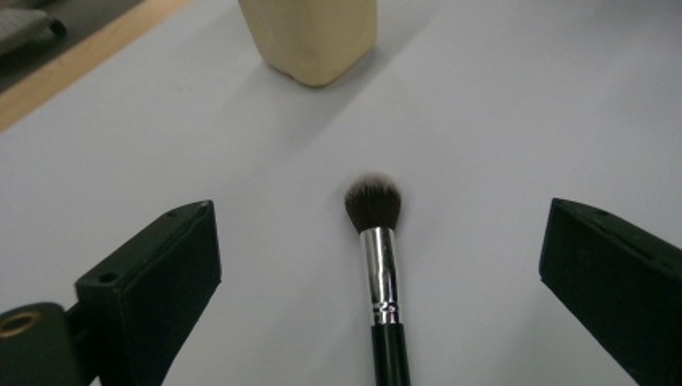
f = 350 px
Let me know the depth of the cup. Tell me briefly.
Answer: Estimated at 9.2 in.
Where in the image can you see the table?
Answer: 521,121
Distance from point 493,20 to the brush located at 382,266? Tell me briefly.
Answer: That's roughly 9.6 in.
Does point 454,211 appear deeper in the image than point 73,97? Reply YES or NO.
Answer: NO.
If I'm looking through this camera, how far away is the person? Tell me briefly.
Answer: I can't see the person here.
